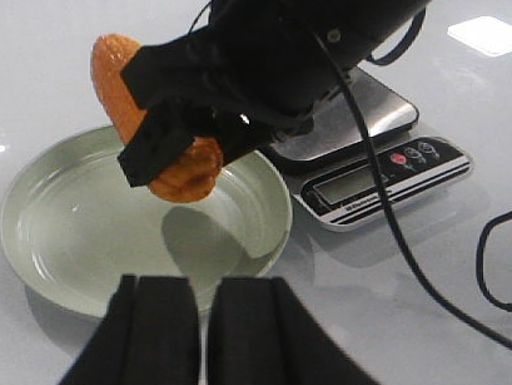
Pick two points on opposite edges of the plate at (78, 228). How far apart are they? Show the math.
Physical size ≈ 18.9 cm
Edge pixels: (3, 204), (278, 253)
Size in the image = √((278 − 3)² + (253 − 204)²) = 279 px
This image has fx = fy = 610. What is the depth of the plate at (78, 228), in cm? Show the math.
Depth = focal length × physical size / size in the image = 610 × 18.9 / 279 = 41.3 cm
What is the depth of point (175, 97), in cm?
28.9
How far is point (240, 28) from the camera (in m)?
0.285
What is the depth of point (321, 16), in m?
0.268
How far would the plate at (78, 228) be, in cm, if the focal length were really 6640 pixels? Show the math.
Depth = focal length × physical size / size in the image = 6640 × 18.9 / 279 = 449.8 cm
